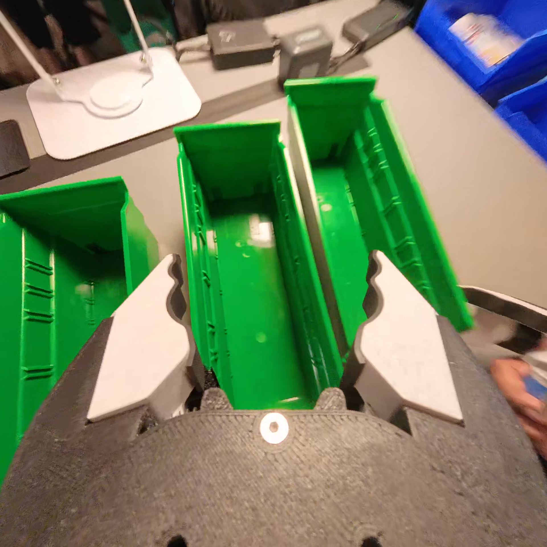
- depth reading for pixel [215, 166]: 26 centimeters
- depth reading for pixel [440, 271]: 20 centimeters
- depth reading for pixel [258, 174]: 29 centimeters
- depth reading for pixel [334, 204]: 32 centimeters
